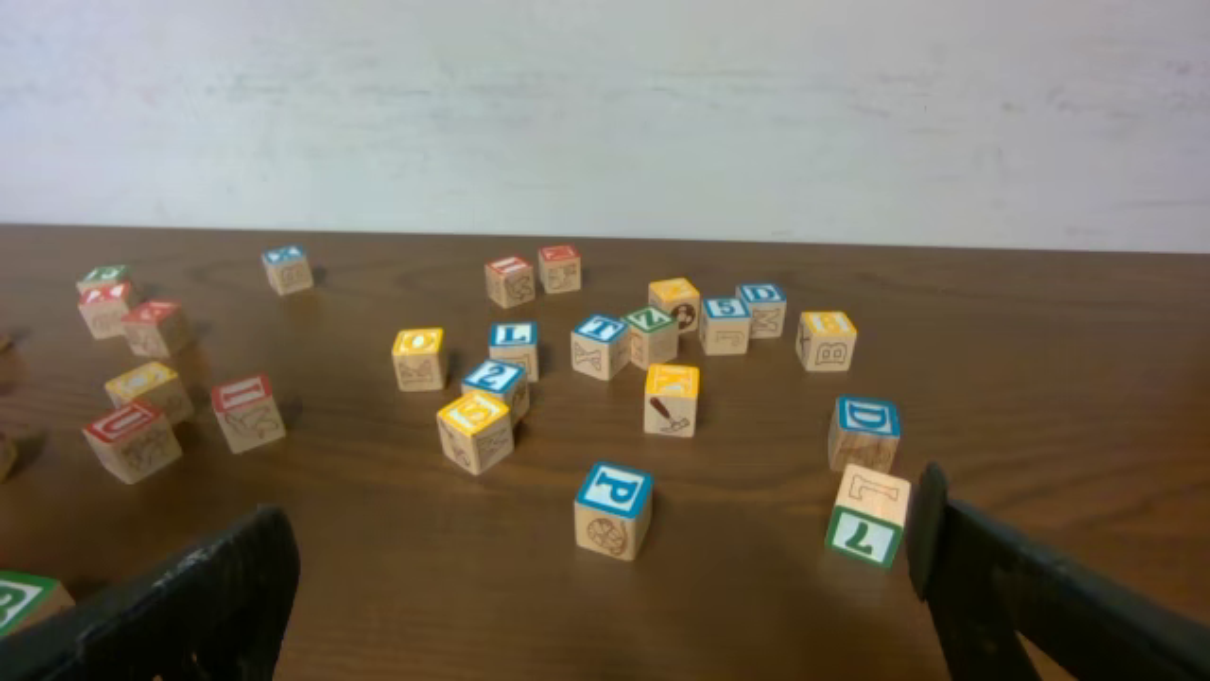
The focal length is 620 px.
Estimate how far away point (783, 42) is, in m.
0.517
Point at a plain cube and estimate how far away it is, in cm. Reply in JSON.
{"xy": [863, 436], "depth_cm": 31.9}
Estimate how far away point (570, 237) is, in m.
0.625
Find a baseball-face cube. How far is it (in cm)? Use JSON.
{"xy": [473, 419], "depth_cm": 33.2}
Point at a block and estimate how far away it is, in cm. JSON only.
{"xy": [615, 492], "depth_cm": 28.5}
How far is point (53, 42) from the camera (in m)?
0.574
